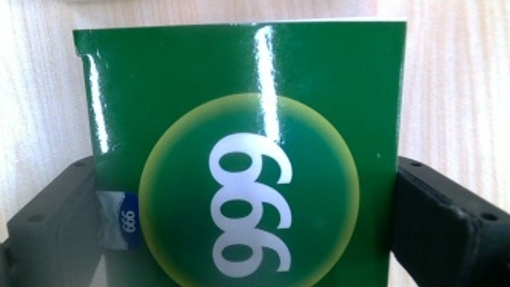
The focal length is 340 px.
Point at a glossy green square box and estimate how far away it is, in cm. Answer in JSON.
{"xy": [244, 110], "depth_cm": 7.6}
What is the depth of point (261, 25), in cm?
7.3
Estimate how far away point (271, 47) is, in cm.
7.3
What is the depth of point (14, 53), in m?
0.155
